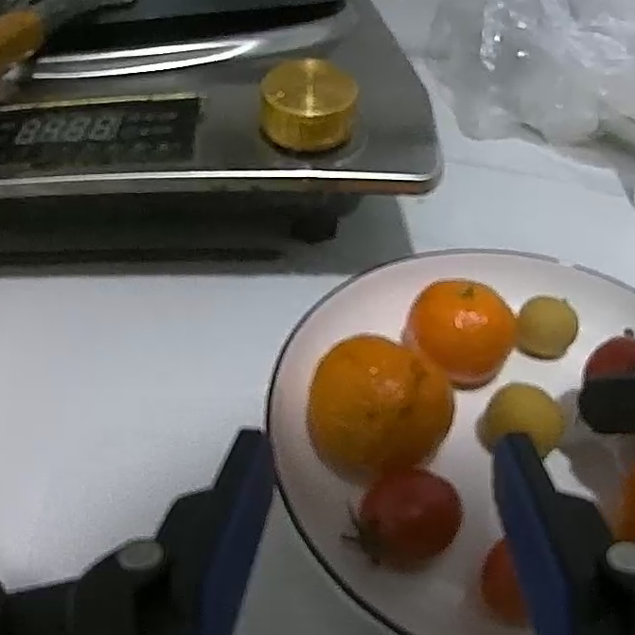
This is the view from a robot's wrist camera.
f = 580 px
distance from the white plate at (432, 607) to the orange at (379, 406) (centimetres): 5.7
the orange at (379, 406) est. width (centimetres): 4.2
